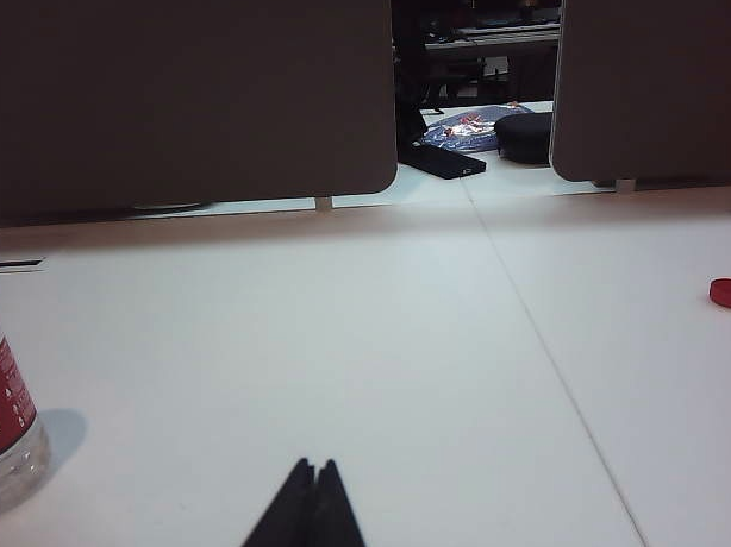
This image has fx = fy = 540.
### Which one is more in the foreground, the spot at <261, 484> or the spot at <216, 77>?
spot at <261, 484>

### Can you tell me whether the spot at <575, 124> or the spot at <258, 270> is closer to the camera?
spot at <258, 270>

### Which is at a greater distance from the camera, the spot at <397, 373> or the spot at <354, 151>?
spot at <354, 151>

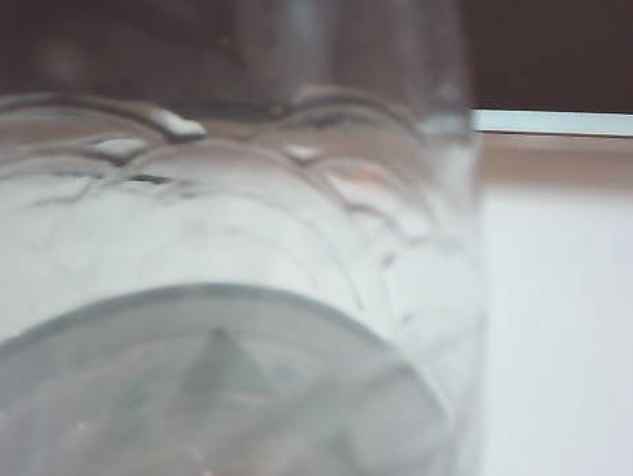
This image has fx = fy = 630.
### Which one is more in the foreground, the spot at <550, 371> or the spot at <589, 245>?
spot at <550, 371>

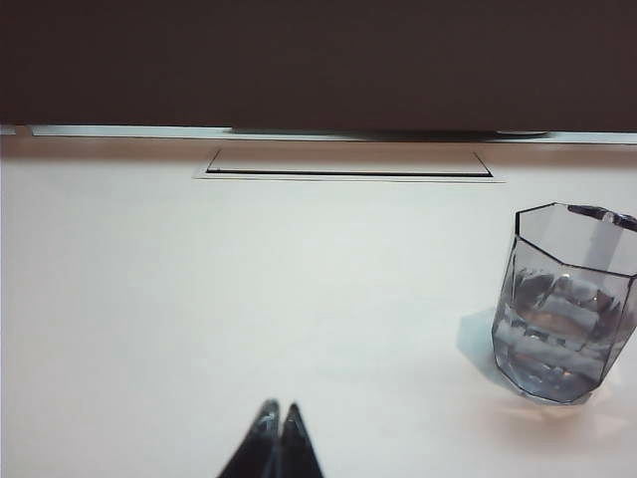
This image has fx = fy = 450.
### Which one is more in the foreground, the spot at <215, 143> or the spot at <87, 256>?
spot at <87, 256>

